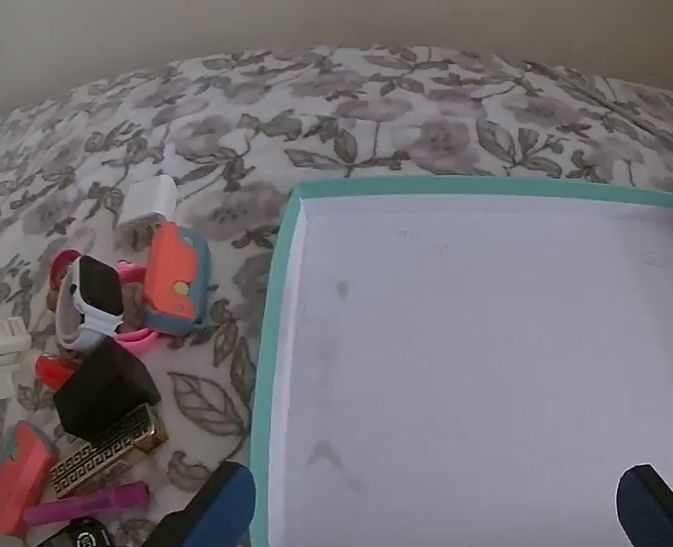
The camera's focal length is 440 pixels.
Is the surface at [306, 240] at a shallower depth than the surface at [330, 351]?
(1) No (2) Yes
1
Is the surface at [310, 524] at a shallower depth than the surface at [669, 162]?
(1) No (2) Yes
2
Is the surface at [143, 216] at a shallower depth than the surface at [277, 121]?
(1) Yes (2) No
1
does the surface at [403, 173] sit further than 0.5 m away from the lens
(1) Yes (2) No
2
